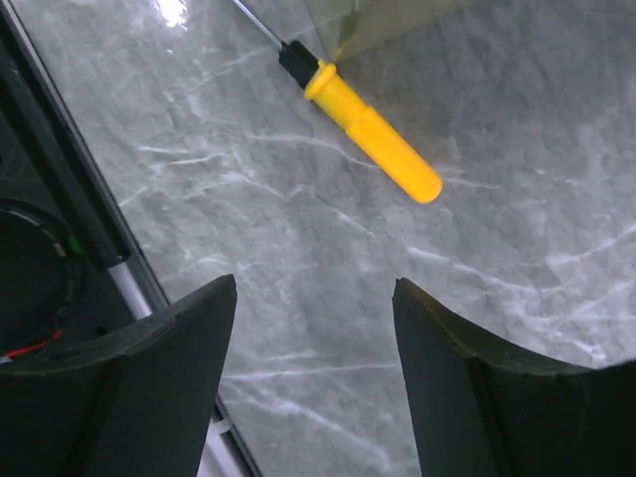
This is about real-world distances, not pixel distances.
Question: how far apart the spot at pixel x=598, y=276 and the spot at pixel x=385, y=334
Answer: I get 13.1 cm.

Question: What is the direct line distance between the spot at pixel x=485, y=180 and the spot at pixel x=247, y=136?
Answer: Best guess: 12.5 cm.

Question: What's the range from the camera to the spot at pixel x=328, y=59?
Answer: It's 18.3 cm away.

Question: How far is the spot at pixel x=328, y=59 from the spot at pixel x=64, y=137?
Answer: Just about 13.5 cm.

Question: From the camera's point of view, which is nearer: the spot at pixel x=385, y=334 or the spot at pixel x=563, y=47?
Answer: That would be the spot at pixel x=563, y=47.

